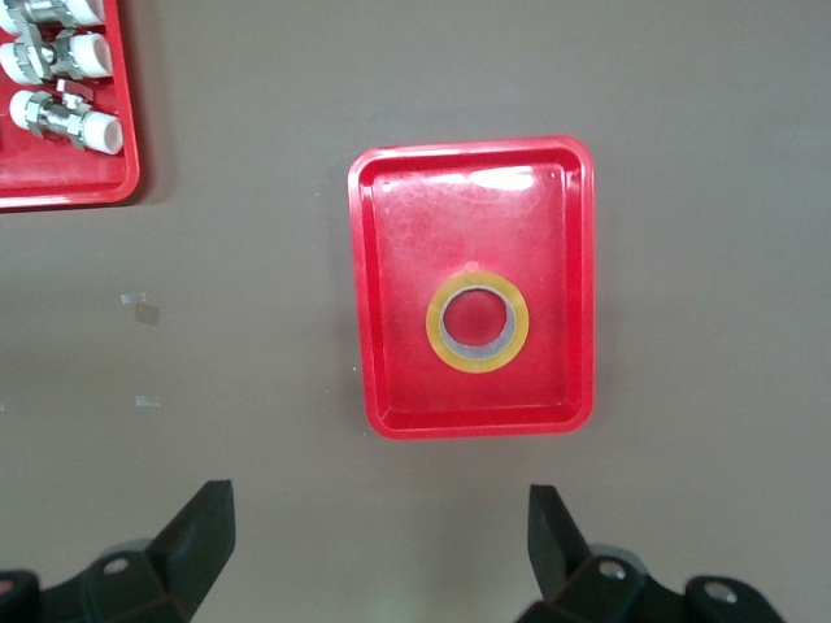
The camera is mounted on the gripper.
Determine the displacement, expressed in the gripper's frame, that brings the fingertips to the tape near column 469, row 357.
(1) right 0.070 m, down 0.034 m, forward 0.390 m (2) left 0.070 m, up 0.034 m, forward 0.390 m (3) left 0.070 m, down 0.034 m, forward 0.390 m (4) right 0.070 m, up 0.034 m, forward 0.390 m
(1) right 0.070 m, down 0.034 m, forward 0.390 m
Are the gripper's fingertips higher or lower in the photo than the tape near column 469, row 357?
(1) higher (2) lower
(2) lower
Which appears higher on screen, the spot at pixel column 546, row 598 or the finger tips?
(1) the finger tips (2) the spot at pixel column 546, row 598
(1) the finger tips
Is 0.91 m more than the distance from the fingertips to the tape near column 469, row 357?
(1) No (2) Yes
(2) Yes
